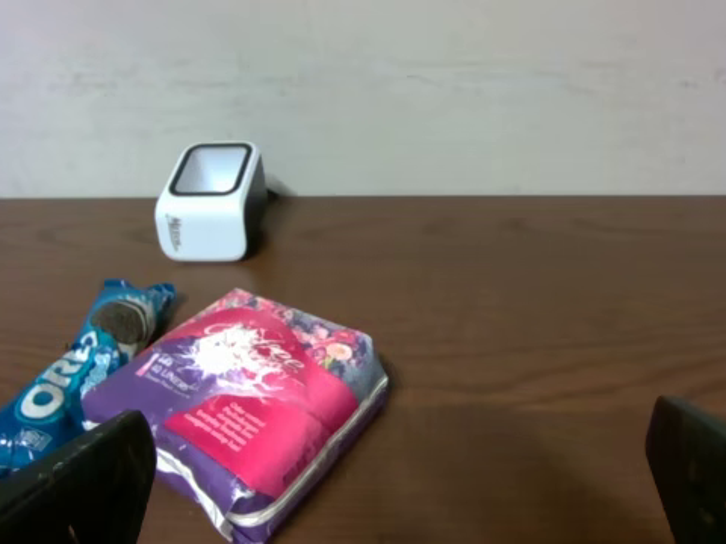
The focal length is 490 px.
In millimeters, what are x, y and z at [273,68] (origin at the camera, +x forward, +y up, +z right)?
(546, 225, -98)

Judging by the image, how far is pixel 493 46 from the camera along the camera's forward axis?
0.506 metres

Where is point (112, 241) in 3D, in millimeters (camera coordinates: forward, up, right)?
(547, 34, -271)

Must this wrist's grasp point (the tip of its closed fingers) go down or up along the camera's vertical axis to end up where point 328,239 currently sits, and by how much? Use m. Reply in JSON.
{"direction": "up", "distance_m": 0.069}

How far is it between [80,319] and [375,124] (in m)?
0.357

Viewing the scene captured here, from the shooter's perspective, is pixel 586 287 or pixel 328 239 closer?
pixel 586 287

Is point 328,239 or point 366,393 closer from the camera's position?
point 366,393

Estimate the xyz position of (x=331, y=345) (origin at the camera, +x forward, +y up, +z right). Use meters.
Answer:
(0.290, -0.043, -0.018)

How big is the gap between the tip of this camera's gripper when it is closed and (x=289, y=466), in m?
0.157

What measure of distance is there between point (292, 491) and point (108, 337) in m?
0.189

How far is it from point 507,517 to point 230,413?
15.0cm

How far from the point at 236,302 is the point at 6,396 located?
0.174m

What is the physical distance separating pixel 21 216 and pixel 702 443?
0.724 meters

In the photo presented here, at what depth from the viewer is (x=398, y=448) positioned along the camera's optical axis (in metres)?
0.289

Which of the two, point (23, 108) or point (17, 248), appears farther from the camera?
point (23, 108)

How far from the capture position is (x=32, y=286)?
1.561 feet

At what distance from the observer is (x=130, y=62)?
0.561 metres

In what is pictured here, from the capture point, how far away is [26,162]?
0.644 meters

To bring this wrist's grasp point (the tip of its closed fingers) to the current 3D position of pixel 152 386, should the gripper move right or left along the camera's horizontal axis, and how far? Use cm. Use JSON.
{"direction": "left", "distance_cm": 11.9}

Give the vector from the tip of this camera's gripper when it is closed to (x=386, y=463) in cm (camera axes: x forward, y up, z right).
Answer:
(18.6, -7.5, 0.9)

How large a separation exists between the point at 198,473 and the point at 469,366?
191mm

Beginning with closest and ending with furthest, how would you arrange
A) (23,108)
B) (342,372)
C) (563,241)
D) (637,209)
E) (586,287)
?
(342,372) → (586,287) → (563,241) → (637,209) → (23,108)

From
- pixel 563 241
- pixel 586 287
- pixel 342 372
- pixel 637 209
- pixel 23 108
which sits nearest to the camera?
pixel 342 372

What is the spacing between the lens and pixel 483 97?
535mm

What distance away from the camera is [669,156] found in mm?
544

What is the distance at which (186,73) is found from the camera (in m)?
0.560

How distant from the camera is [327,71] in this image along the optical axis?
1.772ft
